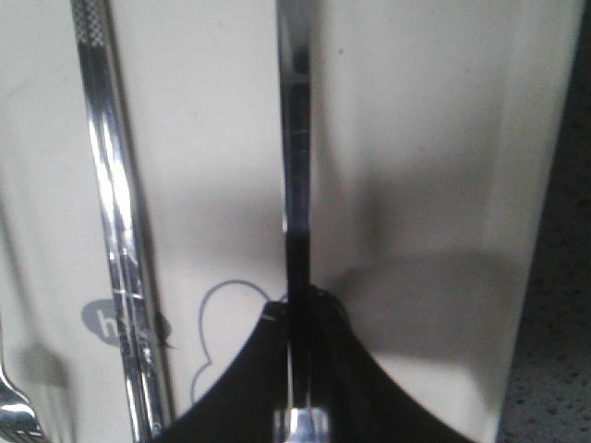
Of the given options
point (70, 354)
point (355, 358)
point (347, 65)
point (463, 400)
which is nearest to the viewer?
point (355, 358)

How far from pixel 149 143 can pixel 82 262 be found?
48 mm

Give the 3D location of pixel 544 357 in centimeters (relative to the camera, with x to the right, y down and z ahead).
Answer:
(6.8, 3.9, 12.3)

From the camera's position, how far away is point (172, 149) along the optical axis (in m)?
0.13

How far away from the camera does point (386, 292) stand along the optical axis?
0.13m

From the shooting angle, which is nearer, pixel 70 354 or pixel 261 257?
pixel 261 257

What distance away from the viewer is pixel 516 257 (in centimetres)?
11.6

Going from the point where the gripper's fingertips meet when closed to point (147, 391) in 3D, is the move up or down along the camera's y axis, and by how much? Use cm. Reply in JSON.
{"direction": "down", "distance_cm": 2.9}

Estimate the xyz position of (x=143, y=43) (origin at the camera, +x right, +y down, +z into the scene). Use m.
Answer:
(-0.039, -0.043, 0.119)

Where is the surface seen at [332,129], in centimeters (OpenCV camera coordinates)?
(1.0, -2.1, 11.6)

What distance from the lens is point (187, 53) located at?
11.8 cm

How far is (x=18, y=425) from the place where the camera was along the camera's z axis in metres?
0.15

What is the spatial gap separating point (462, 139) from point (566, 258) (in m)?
0.04

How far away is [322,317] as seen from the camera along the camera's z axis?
10.1 cm

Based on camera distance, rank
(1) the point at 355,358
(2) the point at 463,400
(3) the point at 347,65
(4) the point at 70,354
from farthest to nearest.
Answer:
(4) the point at 70,354, (2) the point at 463,400, (3) the point at 347,65, (1) the point at 355,358

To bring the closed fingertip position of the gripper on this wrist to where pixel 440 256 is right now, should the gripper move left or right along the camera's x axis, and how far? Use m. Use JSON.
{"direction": "right", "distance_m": 0.036}

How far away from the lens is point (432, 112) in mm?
109

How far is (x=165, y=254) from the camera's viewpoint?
13.9 centimetres

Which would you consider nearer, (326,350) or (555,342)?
(326,350)

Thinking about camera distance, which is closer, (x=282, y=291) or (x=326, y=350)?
(x=326, y=350)

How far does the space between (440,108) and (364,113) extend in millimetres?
18

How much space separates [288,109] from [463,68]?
0.04 metres

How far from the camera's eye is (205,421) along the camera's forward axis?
6.6 centimetres

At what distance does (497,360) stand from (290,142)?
0.08 m

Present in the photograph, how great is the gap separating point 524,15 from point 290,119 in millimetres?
55

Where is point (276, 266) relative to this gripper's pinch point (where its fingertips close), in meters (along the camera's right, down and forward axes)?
(-0.008, -0.016, 0.015)

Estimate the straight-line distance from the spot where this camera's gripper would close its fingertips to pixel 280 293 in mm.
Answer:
20
